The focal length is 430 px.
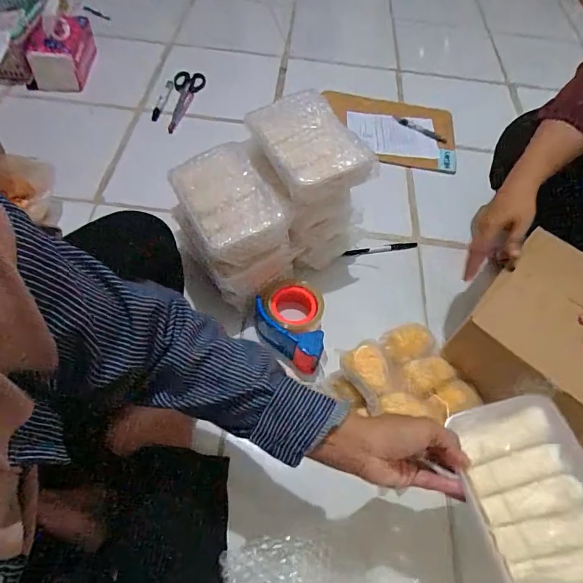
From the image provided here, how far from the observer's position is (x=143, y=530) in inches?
18.27

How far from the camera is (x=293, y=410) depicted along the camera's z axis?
392 millimetres

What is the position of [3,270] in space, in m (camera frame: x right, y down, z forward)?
(-0.163, -0.012, 0.242)

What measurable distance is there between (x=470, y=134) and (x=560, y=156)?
2.677 ft

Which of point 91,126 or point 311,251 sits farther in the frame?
point 91,126

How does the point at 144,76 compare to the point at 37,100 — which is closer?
the point at 37,100

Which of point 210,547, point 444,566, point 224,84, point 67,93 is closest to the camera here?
point 210,547

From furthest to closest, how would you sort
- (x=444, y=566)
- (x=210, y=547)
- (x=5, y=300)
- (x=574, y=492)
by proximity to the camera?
(x=444, y=566) → (x=210, y=547) → (x=574, y=492) → (x=5, y=300)

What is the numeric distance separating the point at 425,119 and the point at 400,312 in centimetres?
54.5

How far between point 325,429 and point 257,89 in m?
1.092

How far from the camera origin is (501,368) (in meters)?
0.535

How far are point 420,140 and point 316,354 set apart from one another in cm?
65.5

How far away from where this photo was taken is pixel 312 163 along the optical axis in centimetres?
58.3

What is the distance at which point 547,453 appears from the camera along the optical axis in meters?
0.402

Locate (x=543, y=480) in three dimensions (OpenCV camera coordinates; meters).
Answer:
(0.232, 0.174, 0.393)

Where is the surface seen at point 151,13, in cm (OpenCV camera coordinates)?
(-43.0, -85.4, 131.3)

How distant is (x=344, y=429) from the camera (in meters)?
0.390

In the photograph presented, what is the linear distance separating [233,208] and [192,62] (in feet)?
2.765

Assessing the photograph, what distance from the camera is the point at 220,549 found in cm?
46.3

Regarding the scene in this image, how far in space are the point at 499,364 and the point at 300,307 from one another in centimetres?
30.5

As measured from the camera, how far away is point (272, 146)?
2.003 ft

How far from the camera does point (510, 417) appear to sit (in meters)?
0.428

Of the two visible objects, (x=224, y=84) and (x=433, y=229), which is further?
(x=224, y=84)
